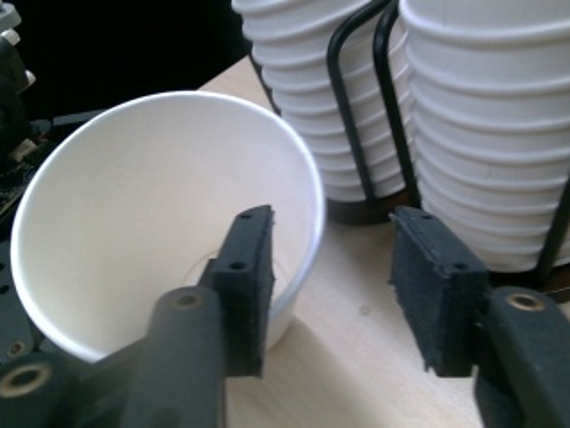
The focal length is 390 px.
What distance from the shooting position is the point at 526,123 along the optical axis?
12.3cm

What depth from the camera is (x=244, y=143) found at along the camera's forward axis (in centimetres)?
14.9

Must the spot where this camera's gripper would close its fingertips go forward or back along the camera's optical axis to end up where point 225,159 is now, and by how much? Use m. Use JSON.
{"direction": "forward", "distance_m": 0.046}

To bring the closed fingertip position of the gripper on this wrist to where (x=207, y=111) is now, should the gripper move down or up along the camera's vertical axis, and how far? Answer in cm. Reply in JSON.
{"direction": "up", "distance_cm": 4.5}

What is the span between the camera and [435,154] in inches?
6.45

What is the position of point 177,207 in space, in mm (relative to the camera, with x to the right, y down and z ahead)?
(-47, -3, 171)

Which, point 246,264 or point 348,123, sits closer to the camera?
point 246,264

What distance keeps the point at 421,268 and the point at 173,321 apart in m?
0.05

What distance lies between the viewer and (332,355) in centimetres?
20.1

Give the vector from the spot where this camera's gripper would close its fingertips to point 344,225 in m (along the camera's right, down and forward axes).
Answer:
(0.027, 0.001, 0.149)

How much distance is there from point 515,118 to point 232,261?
0.350ft

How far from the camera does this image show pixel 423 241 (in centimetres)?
8.6

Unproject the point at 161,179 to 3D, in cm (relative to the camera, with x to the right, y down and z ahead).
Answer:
(-5.1, -1.4, 16.2)

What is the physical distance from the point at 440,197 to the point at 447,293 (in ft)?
0.38

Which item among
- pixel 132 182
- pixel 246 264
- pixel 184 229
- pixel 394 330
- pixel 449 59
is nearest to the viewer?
pixel 246 264

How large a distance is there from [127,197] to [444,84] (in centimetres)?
12.7

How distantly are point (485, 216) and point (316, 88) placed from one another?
102mm

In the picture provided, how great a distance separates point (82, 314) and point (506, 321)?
12.3 cm

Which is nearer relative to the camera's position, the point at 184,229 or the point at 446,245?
the point at 446,245

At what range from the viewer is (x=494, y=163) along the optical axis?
0.457ft

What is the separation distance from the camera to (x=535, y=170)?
13.6 cm

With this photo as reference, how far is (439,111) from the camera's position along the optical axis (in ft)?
0.47

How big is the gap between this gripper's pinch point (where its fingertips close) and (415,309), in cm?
3.3

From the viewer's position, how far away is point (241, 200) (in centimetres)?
17.0

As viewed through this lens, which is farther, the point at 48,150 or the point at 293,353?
the point at 293,353

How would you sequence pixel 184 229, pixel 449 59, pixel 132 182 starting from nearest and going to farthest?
1. pixel 449 59
2. pixel 132 182
3. pixel 184 229

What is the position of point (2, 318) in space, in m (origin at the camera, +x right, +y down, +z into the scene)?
(-0.091, 0.034, 0.127)
